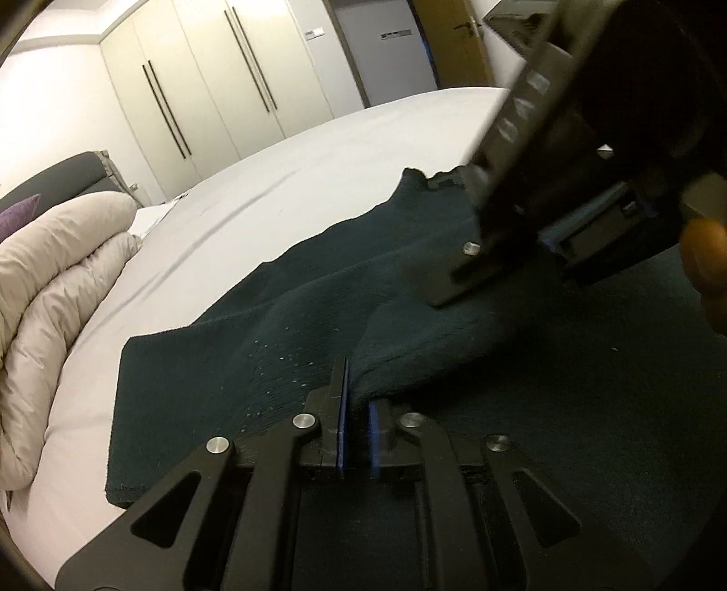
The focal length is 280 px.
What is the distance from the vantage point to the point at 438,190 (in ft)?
0.765

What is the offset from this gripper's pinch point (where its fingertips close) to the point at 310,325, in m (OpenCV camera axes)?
(-0.025, -0.018, 0.013)

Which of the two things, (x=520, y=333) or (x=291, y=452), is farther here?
(x=520, y=333)

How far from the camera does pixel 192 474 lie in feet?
0.175

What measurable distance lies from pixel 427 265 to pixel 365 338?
0.050 metres

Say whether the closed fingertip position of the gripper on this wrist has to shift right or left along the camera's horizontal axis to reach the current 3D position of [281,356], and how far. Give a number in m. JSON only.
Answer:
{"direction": "left", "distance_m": 0.038}

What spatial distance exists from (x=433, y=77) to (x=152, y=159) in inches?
120.50

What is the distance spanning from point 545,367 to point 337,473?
9.3cm

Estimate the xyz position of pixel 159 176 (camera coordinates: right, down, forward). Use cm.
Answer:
(-170.8, -100.2, 181.2)

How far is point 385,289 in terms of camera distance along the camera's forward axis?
147mm

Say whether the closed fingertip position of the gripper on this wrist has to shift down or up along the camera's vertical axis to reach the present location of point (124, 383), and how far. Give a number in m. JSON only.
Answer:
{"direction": "down", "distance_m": 0.042}

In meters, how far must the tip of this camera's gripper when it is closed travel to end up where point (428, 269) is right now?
0.060

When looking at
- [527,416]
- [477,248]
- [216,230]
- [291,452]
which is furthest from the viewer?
[216,230]

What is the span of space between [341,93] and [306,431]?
2772 mm

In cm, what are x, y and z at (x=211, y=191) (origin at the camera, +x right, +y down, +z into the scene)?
(-45.5, -31.4, 74.6)

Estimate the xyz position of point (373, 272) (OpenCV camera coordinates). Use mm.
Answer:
(8, -11, 158)

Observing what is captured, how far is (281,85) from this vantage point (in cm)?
160.0

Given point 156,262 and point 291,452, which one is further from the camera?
point 156,262

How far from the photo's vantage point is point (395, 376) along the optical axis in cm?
10.6

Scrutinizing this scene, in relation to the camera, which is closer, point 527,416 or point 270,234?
point 527,416

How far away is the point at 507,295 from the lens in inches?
4.57

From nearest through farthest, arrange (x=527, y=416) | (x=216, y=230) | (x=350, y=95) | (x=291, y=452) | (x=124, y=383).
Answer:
(x=291, y=452) → (x=527, y=416) → (x=124, y=383) → (x=216, y=230) → (x=350, y=95)

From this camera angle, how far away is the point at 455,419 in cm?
10.0

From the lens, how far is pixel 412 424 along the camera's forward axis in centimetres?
7.8

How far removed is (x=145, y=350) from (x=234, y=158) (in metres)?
2.181

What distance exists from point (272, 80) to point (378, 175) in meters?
2.002

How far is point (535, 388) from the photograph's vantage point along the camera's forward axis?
0.095m
